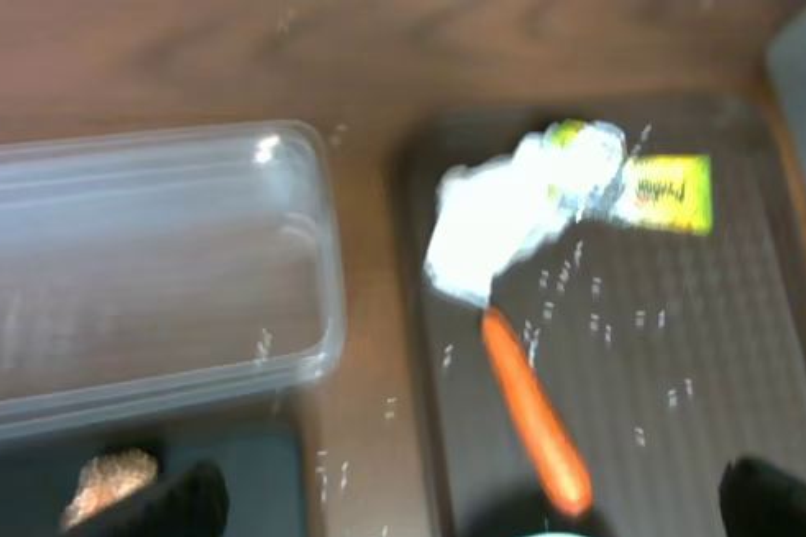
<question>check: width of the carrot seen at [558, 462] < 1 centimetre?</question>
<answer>no</answer>
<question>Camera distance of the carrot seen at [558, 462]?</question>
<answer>roughly 0.333 metres</answer>
